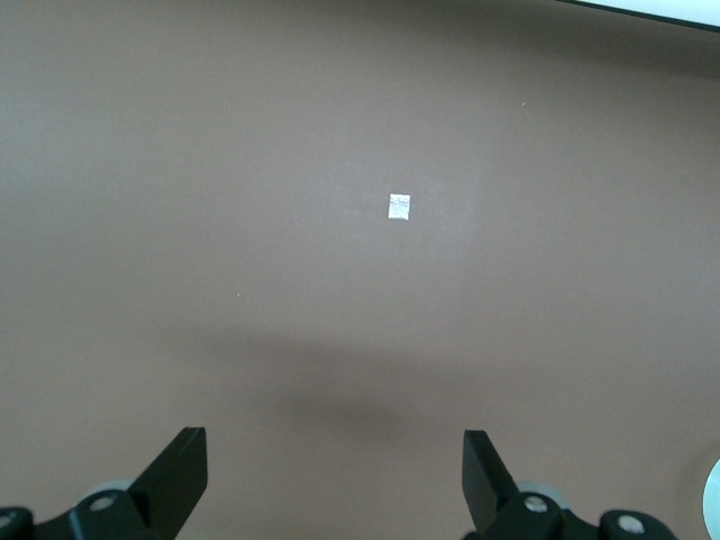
At what distance from the camera does point 633,303 appear? 52.9 cm
From this vantage point, how far off is point 105,368? 54.1 cm
How far back from the lens is point 48,182? 53.5 cm
Depth estimate for point 123,439, please. 54.3 cm
How far apart are point 48,182 and point 77,470 in real space, point to point? 36.2 cm
